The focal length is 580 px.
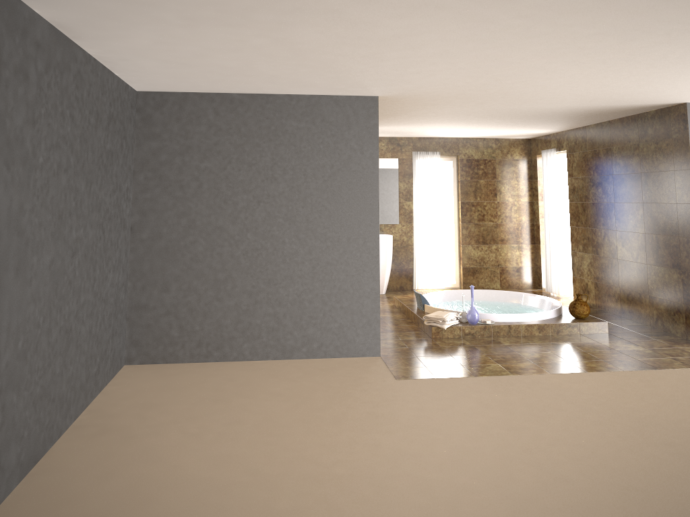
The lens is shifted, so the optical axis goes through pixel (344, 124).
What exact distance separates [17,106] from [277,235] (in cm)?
298

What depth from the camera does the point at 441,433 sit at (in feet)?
12.2

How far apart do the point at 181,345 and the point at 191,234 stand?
0.99 metres

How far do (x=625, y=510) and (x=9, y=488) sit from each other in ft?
9.99

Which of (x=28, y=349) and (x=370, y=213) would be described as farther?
(x=370, y=213)

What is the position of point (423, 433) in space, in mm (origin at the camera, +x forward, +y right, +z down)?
(3711, 500, 1968)

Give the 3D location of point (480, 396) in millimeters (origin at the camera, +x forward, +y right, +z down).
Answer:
(4403, 1021, 2055)

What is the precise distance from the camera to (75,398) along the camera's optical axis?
3.93 meters

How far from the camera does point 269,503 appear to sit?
286 centimetres

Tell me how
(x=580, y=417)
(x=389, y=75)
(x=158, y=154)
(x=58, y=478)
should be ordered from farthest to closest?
1. (x=158, y=154)
2. (x=389, y=75)
3. (x=580, y=417)
4. (x=58, y=478)

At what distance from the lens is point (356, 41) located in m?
3.79

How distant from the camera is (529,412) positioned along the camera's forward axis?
160 inches

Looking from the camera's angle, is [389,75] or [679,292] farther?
[679,292]

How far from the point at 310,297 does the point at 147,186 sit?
185cm

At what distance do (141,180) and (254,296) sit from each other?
1513 mm

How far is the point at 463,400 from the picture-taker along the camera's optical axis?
4.32 metres

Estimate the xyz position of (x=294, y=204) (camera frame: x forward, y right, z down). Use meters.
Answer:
(5.58, -0.49, 0.76)

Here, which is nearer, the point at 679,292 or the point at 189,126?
the point at 189,126

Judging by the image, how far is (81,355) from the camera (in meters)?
4.04

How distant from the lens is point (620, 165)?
739 centimetres

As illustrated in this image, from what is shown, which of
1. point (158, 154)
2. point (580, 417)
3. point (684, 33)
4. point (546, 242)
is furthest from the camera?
point (546, 242)

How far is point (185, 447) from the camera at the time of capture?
138 inches

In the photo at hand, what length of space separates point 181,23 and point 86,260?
192cm
